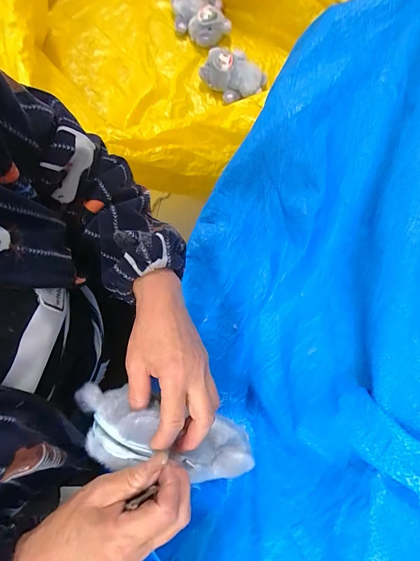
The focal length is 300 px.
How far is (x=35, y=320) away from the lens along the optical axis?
245 mm

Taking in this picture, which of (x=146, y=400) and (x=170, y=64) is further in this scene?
(x=170, y=64)

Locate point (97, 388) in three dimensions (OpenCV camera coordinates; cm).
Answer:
(-11.8, 11.3, 30.7)

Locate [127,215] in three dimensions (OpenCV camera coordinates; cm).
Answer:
(-8.2, -6.4, 29.4)

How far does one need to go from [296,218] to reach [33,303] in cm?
34.9

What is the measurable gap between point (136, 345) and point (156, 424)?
0.068 meters

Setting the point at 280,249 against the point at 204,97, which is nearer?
the point at 280,249

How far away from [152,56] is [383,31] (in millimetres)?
690

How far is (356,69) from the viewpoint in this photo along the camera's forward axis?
0.437 metres

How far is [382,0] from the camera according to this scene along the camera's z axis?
426 mm

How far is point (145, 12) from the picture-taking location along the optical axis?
93.6 centimetres

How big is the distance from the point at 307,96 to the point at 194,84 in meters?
0.606

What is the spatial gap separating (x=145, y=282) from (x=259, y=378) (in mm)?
218

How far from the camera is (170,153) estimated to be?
63.7cm

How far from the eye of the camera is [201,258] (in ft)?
1.511

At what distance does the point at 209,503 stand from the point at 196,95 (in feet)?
3.290

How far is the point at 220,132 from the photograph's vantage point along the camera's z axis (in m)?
0.665

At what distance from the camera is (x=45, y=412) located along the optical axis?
25.6 centimetres

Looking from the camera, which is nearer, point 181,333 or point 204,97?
point 181,333

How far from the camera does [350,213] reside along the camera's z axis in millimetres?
423

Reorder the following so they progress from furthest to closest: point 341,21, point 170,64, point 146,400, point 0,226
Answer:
point 170,64
point 341,21
point 146,400
point 0,226

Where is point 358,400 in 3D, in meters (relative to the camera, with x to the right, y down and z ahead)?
(0.142, 0.115, 0.292)

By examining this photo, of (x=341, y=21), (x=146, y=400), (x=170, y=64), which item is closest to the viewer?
(x=146, y=400)
